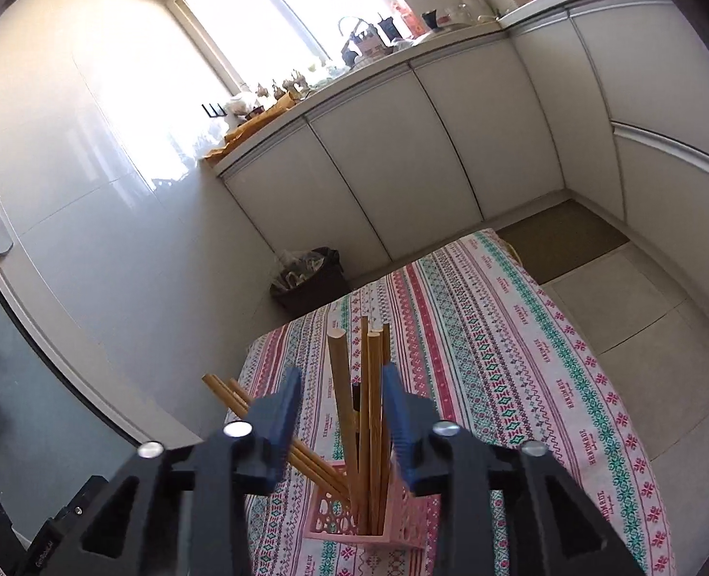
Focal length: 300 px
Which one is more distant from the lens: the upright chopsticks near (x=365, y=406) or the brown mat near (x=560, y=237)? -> The brown mat.
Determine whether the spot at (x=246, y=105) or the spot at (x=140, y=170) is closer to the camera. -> The spot at (x=140, y=170).
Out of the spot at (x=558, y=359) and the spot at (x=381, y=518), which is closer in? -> The spot at (x=381, y=518).
